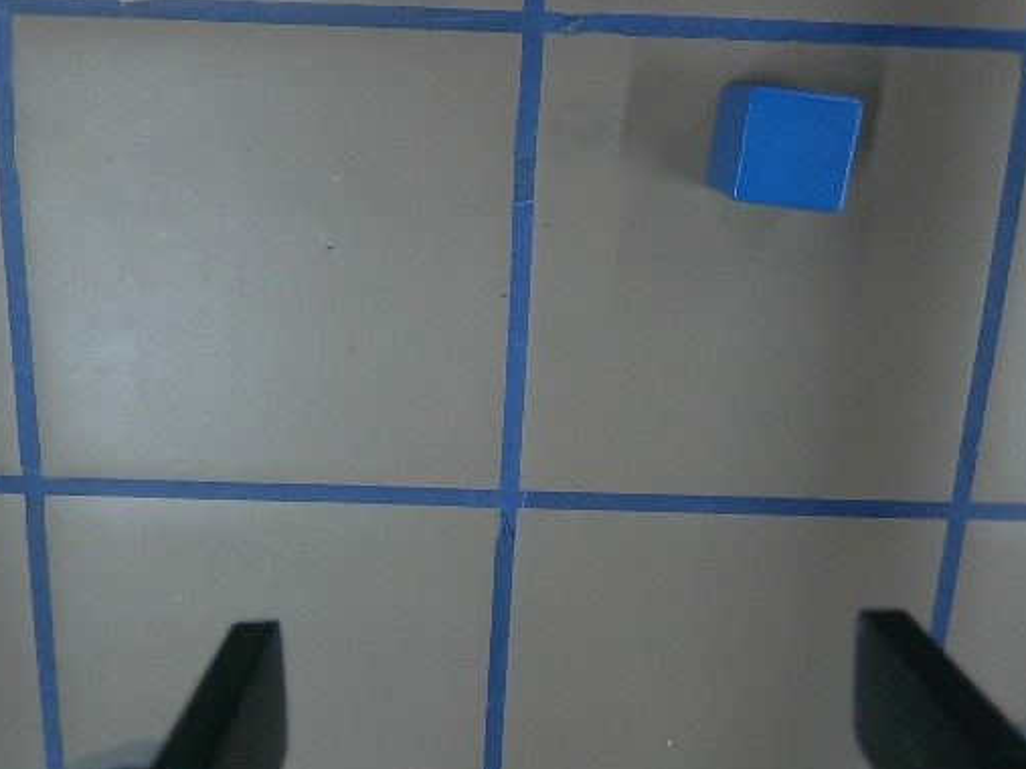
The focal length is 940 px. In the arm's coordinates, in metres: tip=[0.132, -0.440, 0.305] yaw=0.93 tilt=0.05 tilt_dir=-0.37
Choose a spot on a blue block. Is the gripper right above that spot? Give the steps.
Blue block: at (784, 140)
Where the gripper would land: (510, 311)
Error right in the picture ≈ 0.117 m
Error up in the picture ≈ 0.082 m
Picture right, in the arm's axes = (cos(yaw), sin(yaw)) = (cos(0.93), sin(0.93)) = (0.598, 0.802)
Picture up, in the arm's axes = (-sin(yaw), cos(yaw)) = (-0.802, 0.598)
Move = error right * picture right + error up * picture up = 0.117 * (0.598, 0.802) + 0.082 * (-0.802, 0.598) = (0.004, 0.143) m
New position = tip + move = (0.132, -0.440) + (0.004, 0.143) = (0.136, -0.297) m
Distance to move = sqrt(0.004^2 + 0.143^2) = 0.143 m
Lined up (within 0.02 m)? 0.143 >= 0.02, so no
